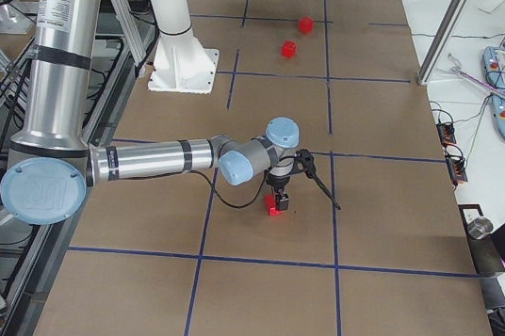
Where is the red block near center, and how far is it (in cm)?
(288, 48), 151.8 cm
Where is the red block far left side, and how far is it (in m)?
(305, 24), 1.621 m
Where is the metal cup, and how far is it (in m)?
(479, 228), 1.085 m
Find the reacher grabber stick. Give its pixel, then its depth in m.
(457, 69), 1.641 m
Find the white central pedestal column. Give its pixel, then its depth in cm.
(181, 64), 137.6 cm
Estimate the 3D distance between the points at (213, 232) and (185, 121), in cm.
47.6
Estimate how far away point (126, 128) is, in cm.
130.4
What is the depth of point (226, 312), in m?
0.94
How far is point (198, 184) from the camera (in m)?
1.17
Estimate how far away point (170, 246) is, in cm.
104.6
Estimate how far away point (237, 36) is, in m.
1.63
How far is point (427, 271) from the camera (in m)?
1.00
